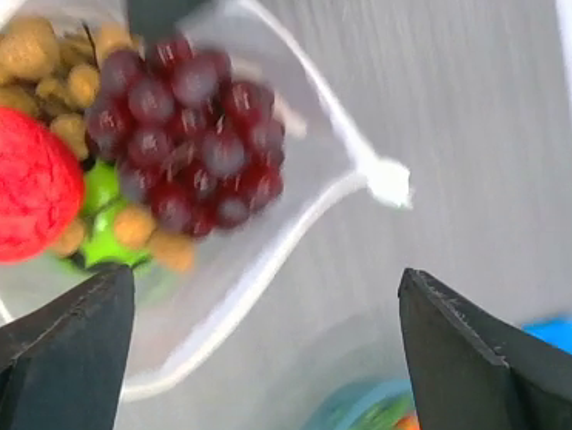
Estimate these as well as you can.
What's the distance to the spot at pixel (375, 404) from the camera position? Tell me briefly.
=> The camera is 54.5 centimetres from the spot at pixel (375, 404).
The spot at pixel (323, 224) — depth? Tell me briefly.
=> 51.0 centimetres.
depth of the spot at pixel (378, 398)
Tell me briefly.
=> The spot at pixel (378, 398) sits about 52.8 centimetres away.
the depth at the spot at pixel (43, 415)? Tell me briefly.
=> Estimated at 9.1 centimetres.
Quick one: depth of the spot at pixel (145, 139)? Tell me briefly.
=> I'd estimate 26.3 centimetres.
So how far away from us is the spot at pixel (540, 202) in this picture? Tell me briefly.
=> The camera is 63.1 centimetres from the spot at pixel (540, 202).
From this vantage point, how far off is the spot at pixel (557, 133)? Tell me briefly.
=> Estimated at 63.1 centimetres.
